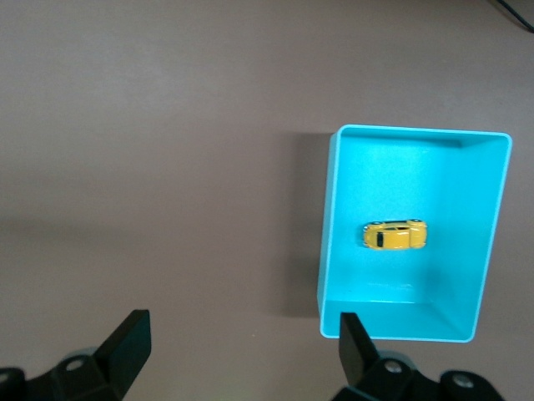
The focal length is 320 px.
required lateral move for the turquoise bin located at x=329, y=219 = right
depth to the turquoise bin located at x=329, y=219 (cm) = 46.2
